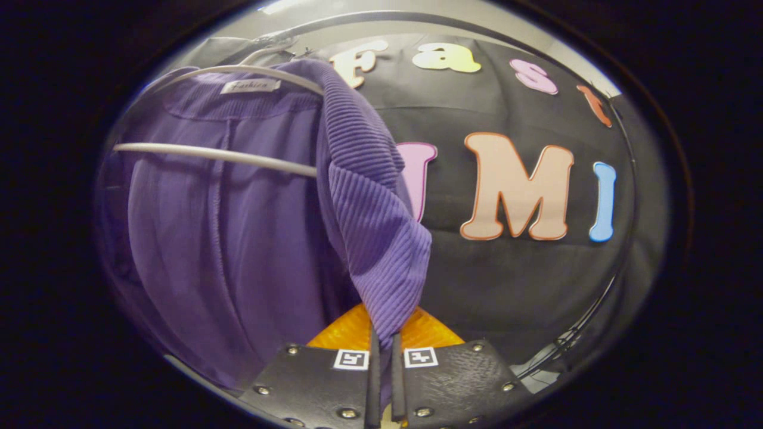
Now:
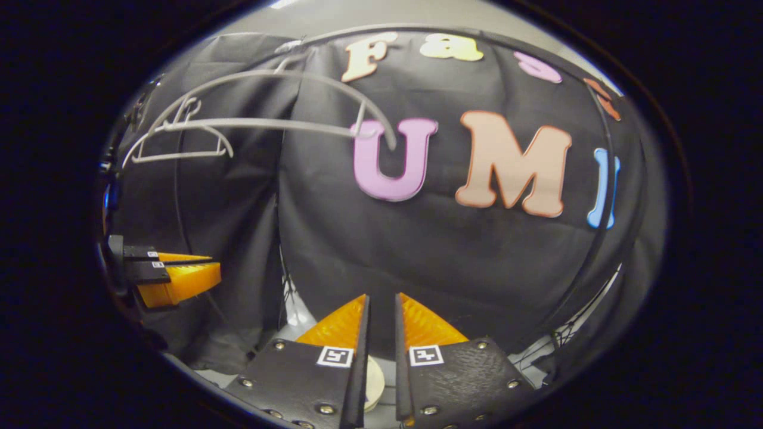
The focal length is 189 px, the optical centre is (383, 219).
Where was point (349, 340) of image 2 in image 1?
on the gripper
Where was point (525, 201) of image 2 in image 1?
[532, 227]
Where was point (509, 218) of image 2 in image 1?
[516, 246]
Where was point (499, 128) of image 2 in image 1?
[505, 151]
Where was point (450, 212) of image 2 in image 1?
[455, 247]
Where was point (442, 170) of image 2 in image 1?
[443, 201]
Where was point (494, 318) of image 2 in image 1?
[502, 343]
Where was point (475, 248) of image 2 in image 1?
[482, 282]
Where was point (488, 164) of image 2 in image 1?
[495, 192]
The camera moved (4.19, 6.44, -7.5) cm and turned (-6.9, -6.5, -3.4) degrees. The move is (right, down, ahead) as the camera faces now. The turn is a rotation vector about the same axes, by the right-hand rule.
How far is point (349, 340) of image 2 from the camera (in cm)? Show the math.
Same point in image 1: it moves with the camera, so can't triangulate
Depth ≈ 7.6 cm
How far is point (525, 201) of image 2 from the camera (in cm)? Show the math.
Same point in image 1: (532, 227)
Lens distortion: too large to triangulate
Depth ≈ 42.5 cm
